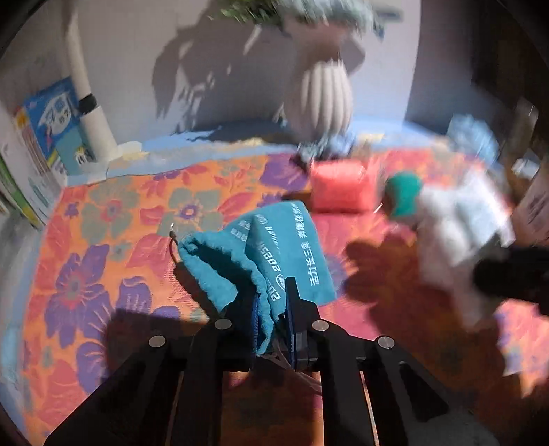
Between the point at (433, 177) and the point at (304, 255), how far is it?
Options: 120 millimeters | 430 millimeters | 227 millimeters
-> 227 millimeters
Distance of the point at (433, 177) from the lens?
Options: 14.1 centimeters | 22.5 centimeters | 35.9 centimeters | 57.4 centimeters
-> 22.5 centimeters
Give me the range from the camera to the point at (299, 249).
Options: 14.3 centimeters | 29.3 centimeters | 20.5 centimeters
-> 14.3 centimeters
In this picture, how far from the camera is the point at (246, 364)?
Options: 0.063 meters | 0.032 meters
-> 0.063 meters
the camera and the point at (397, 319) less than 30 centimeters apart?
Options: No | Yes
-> Yes
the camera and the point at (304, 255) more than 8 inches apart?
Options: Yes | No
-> No
